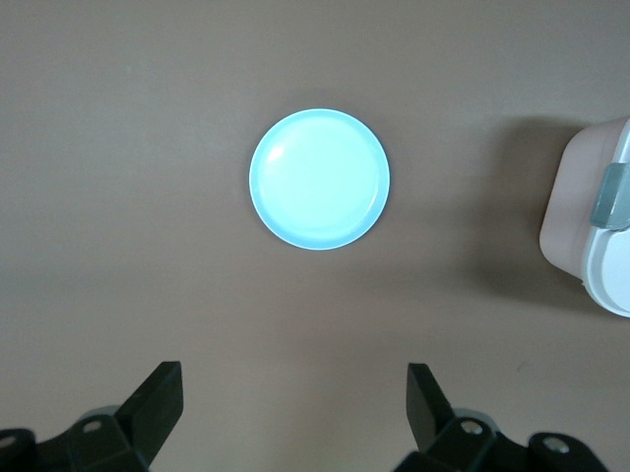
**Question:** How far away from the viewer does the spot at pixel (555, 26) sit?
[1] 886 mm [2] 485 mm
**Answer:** [2] 485 mm

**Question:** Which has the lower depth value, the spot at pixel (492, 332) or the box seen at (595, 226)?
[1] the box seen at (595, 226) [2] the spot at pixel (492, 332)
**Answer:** [1] the box seen at (595, 226)

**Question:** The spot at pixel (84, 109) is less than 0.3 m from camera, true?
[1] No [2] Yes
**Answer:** [1] No

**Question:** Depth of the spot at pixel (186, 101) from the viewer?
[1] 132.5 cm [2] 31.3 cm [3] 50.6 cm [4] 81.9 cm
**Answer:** [3] 50.6 cm

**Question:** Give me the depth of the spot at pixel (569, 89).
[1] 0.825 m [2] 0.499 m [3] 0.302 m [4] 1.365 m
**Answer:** [2] 0.499 m

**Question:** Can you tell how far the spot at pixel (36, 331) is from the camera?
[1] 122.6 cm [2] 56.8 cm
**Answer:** [2] 56.8 cm

